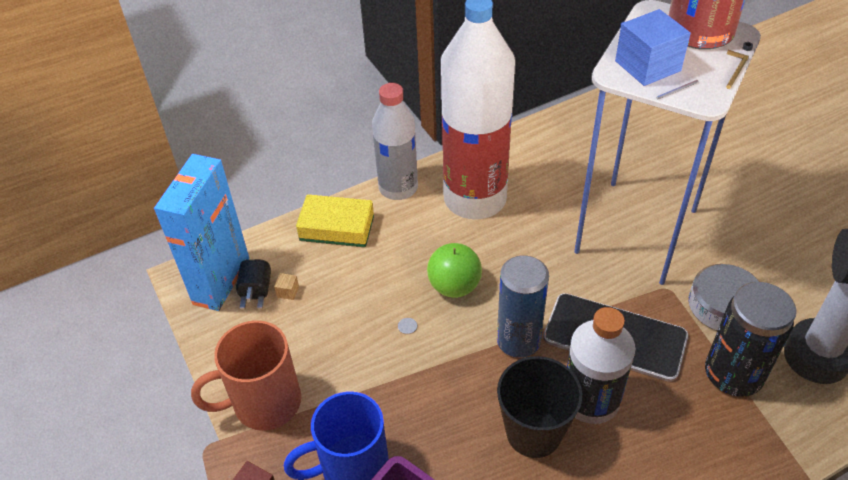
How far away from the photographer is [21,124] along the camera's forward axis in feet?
5.60

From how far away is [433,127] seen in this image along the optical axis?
7.245ft

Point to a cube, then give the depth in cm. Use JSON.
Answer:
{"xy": [286, 286], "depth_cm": 106.4}

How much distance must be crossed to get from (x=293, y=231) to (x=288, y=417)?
11.36 inches

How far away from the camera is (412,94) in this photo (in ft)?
7.46

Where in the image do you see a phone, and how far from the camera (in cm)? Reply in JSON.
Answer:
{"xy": [646, 332], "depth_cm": 101.8}

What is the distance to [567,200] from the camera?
117.5 cm

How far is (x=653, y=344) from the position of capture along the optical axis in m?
1.01

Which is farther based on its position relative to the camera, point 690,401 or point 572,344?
point 690,401

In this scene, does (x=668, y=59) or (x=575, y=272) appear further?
(x=575, y=272)

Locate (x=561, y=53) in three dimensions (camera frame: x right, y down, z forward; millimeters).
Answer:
(360, -488, 2225)

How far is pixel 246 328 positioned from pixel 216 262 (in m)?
0.13

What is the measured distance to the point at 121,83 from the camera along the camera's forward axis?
1755 millimetres

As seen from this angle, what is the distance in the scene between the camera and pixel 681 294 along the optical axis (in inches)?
41.88

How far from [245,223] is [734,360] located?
55.30 inches

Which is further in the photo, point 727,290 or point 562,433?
point 727,290

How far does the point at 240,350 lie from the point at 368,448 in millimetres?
208

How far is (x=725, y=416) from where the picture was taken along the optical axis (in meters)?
0.95

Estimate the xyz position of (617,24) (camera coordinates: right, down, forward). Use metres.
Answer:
(0.514, -0.572, 2.257)
